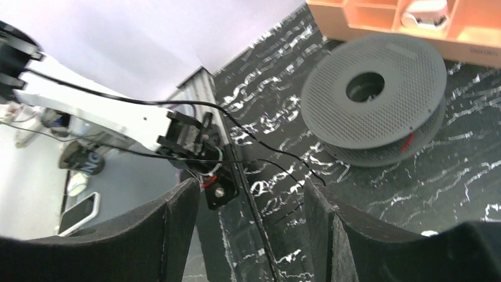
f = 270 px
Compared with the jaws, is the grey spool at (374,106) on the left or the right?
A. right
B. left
A
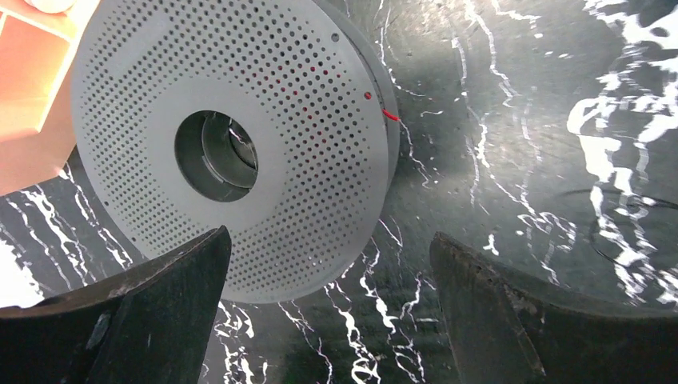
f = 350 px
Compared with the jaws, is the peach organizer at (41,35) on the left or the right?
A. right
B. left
B
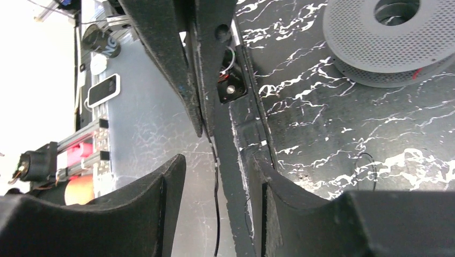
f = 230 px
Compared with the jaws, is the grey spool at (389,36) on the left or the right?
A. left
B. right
B
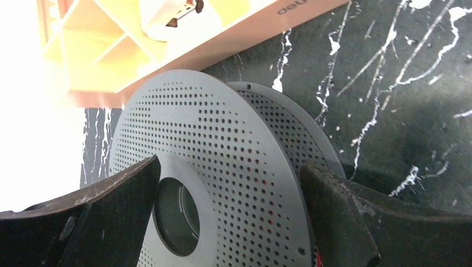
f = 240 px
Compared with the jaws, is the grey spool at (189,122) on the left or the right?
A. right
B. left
B
